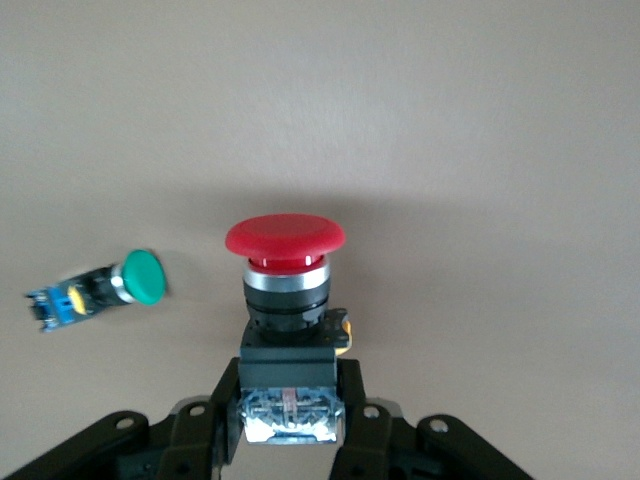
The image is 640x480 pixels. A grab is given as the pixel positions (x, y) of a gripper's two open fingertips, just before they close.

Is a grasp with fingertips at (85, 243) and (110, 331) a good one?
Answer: Yes

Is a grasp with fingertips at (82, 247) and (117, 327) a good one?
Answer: Yes

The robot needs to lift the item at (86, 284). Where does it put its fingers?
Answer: [[93, 250], [118, 319]]

